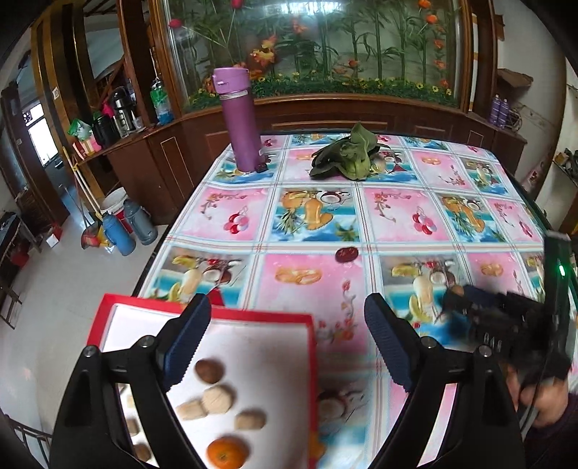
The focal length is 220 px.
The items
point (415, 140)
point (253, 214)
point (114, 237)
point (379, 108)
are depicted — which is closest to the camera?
point (253, 214)

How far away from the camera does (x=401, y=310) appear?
0.690 feet

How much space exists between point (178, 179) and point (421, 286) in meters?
1.467

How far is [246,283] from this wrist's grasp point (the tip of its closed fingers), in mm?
138

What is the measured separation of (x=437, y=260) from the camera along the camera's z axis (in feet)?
0.801

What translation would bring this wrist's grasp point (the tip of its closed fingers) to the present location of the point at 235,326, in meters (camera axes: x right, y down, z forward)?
(-0.053, 0.057, 0.083)

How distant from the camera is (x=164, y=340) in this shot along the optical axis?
0.072 meters

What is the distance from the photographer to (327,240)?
289 millimetres

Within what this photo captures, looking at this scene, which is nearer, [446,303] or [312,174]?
[446,303]

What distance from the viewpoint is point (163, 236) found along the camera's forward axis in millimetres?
324

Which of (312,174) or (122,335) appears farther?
(312,174)

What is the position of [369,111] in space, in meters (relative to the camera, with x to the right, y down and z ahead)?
(0.449, -0.687, 1.003)

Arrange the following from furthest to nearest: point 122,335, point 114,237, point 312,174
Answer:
point 114,237 > point 312,174 > point 122,335

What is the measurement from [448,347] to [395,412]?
0.294 feet

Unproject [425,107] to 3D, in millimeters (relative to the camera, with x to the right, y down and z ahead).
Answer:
(787, -741, 915)

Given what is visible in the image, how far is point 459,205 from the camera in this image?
0.313 metres

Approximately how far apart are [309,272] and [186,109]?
1326 millimetres

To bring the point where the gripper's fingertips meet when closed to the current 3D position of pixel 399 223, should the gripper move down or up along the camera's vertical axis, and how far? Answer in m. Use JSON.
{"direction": "up", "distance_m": 0.056}

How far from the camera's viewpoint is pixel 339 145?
318 millimetres

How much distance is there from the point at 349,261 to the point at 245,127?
30.2 centimetres

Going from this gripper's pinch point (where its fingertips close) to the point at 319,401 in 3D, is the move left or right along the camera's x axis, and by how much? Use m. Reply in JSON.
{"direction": "right", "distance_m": 0.030}

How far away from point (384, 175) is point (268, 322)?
1.108 feet

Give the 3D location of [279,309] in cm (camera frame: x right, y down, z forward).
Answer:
(-0.7, 7.7, 23.1)

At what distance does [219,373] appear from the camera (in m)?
0.176

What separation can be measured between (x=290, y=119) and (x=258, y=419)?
1237 mm

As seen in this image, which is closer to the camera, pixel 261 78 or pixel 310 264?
pixel 310 264

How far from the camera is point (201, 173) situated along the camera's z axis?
1380mm
